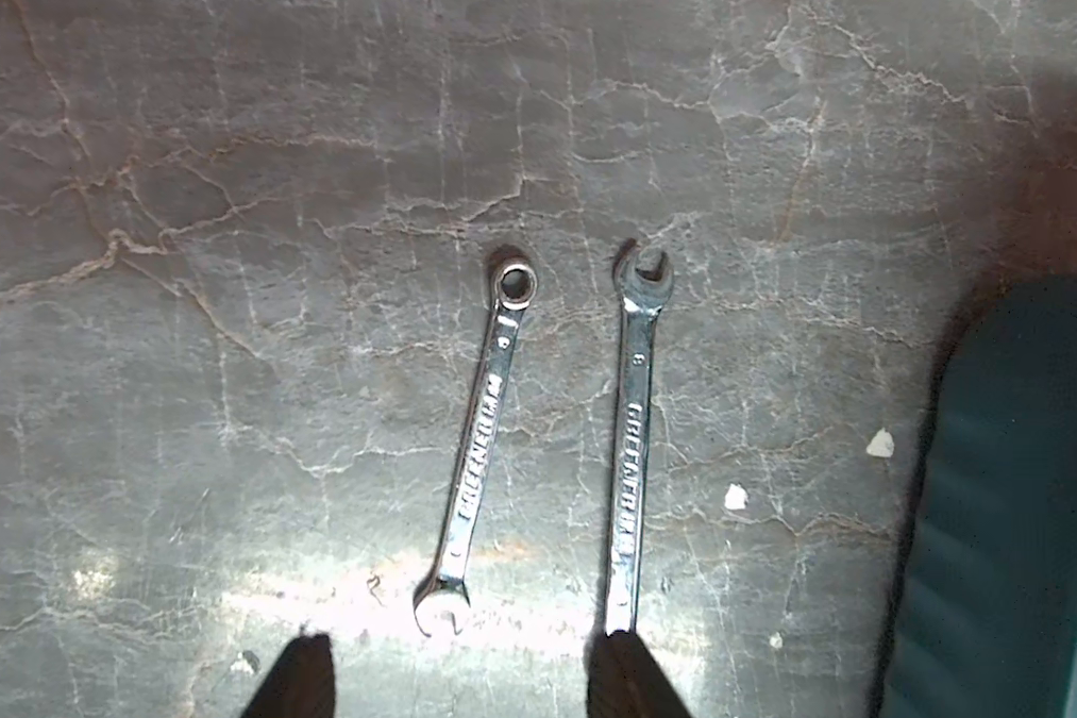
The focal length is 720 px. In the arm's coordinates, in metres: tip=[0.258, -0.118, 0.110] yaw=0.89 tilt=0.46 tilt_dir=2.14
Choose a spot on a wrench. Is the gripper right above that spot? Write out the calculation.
Wrench: at (443, 591)
Where the gripper would land: (406, 441)
Offset right in the image ~ 0.010 m
Offset up in the image ~ -0.039 m
Image right, in the arm's axes = (cos(yaw), sin(yaw)) = (cos(0.89), sin(0.89)) = (0.629, 0.777)
Image up, in the arm's axes = (-sin(yaw), cos(yaw)) = (-0.777, 0.629)
Move = offset right * image right + offset up * image up = 0.010 * (0.629, 0.777) + (-0.039) * (-0.777, 0.629) = (0.037, -0.017) m
Goal = tip + move = (0.258, -0.118) + (0.037, -0.017) = (0.295, -0.135) m
Length of the move = sqrt(0.037**2 + (-0.017)**2) = 0.041 m
Lined up (within 0.02 m)? 0.041 >= 0.02, so no
